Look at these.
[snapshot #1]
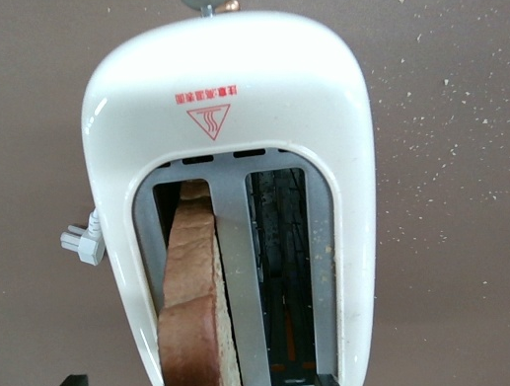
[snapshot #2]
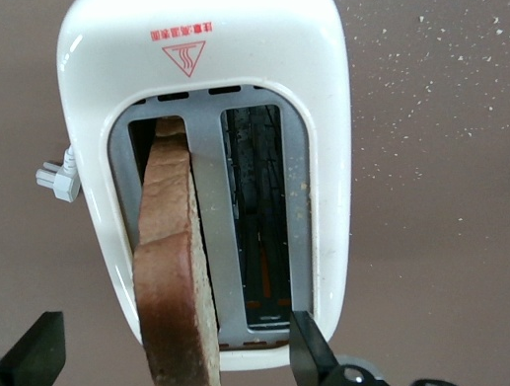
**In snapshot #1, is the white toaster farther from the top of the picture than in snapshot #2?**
yes

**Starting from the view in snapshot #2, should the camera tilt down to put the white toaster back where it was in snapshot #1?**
no

